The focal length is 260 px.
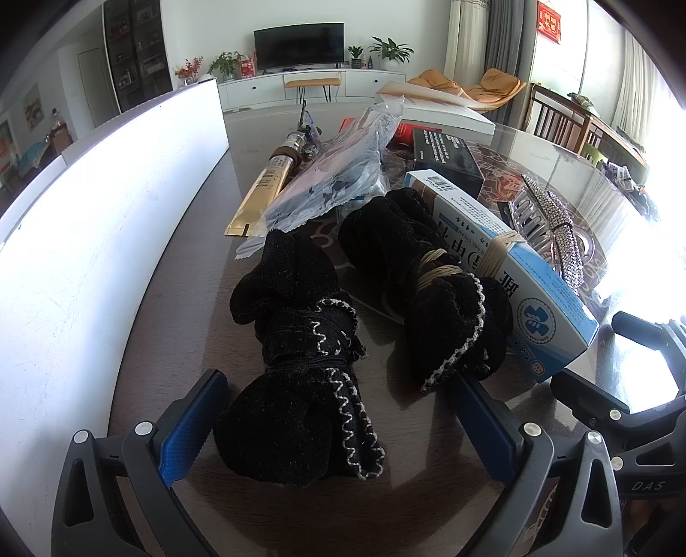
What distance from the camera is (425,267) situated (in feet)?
0.357

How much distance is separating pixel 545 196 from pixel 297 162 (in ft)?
0.668

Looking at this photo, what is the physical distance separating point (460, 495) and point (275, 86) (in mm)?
2938

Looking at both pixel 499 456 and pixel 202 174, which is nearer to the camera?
pixel 499 456

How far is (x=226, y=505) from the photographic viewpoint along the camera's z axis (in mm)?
80

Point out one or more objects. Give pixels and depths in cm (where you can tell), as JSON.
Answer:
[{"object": "gold tube", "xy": [268, 184], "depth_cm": 19.2}, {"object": "clear plastic bag", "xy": [339, 172]}, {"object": "white panel", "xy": [86, 257]}, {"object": "blue-and-white carton", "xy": [506, 266], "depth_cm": 10.7}]

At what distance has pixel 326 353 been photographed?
87 mm

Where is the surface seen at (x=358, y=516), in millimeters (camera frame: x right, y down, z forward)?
(9, 89, 80)

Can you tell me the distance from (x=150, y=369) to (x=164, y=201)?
12.7 cm

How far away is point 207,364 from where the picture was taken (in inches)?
4.71

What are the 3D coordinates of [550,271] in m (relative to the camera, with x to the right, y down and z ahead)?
(0.105, -0.013, 0.098)

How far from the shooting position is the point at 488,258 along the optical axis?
0.116 meters

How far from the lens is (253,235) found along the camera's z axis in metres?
0.162

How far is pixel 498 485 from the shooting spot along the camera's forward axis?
81 mm

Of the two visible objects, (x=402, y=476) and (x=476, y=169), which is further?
(x=476, y=169)

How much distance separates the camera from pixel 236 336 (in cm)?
12.9

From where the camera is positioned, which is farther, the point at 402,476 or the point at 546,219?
the point at 546,219

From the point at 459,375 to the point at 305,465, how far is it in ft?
0.234
